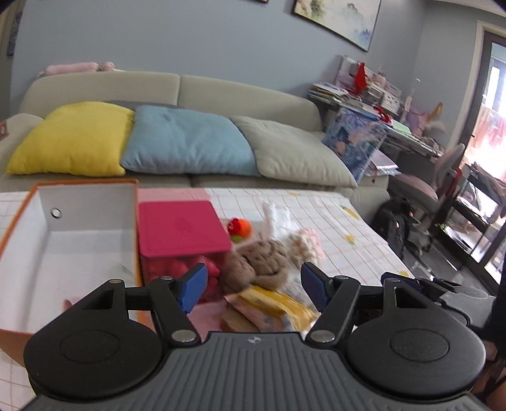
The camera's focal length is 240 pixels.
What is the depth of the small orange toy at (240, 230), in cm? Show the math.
Real span ≈ 5.2 cm
Endpoints: (235, 217), (244, 240)
Span in the image = √((244 - 235)² + (240 - 217)²) = 25 px
Depth = focal length · real span / span in the image = 240 · 5.2 / 25 = 49.9 cm
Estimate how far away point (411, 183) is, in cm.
142.4
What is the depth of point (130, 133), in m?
0.645
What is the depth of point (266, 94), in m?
1.371
